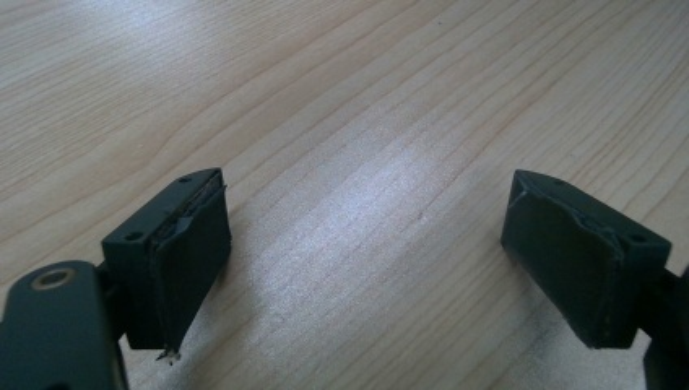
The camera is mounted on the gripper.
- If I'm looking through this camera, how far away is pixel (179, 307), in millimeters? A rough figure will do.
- approx. 70 millimetres
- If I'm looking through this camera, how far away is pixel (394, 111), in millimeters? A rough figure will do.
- approx. 124 millimetres
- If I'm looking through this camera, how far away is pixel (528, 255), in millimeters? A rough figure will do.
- approx. 85 millimetres
